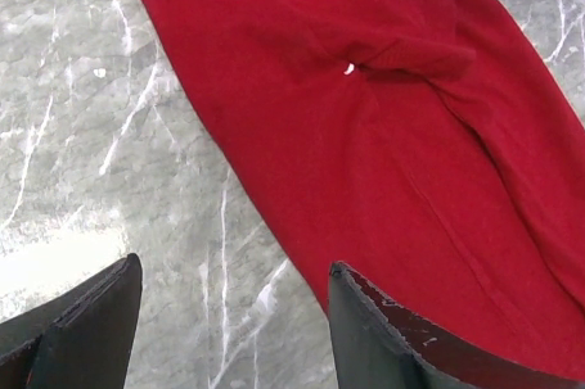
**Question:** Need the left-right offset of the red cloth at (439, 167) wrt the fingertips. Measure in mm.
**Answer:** Something like 138 millimetres right.

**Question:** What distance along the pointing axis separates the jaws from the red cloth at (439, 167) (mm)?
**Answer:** Approximately 175 millimetres.

